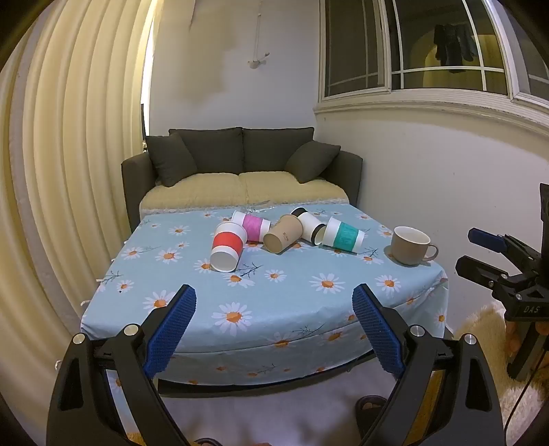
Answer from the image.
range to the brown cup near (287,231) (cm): 47.2
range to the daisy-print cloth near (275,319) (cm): 30.5
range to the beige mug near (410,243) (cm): 40.5
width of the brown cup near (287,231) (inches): 2.3
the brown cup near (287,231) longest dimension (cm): 10.3
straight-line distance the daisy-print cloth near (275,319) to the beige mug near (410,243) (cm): 33.7
